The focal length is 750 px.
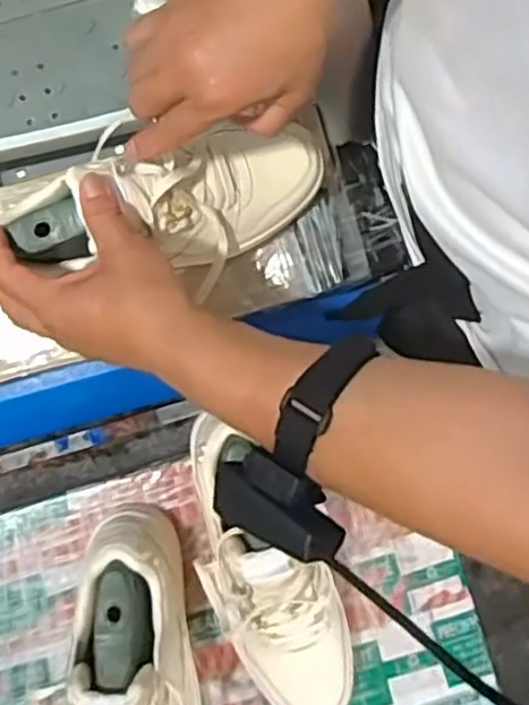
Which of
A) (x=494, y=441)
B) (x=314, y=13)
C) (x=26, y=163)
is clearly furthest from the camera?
(x=26, y=163)

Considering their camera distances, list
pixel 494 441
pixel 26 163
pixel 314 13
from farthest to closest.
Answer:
pixel 26 163 > pixel 314 13 > pixel 494 441

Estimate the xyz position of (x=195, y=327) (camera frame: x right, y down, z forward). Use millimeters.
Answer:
(-40, -18, 442)

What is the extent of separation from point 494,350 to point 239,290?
211 mm

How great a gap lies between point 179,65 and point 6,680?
0.565 metres

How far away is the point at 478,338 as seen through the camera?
542 millimetres

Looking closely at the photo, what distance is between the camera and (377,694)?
74.5 centimetres

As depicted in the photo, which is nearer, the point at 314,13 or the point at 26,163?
the point at 314,13

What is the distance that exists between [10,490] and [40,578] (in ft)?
2.414

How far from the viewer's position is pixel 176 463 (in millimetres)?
727

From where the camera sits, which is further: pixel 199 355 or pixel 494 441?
pixel 199 355

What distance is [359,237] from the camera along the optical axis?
2.105 ft

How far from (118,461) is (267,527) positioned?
3.303 ft

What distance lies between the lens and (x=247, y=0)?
39.9cm

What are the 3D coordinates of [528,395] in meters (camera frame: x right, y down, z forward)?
(0.122, 0.016, 0.364)

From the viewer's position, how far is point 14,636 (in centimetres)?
72.3

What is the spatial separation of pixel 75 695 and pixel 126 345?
0.941 ft

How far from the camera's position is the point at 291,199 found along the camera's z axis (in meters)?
0.587

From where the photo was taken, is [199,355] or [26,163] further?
[26,163]

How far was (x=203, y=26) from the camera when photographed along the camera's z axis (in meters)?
0.406

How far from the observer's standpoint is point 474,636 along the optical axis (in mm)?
748

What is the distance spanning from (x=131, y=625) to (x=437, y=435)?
35.5 cm

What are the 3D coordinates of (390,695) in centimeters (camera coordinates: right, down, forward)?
(10.8, 28.6, 74.8)
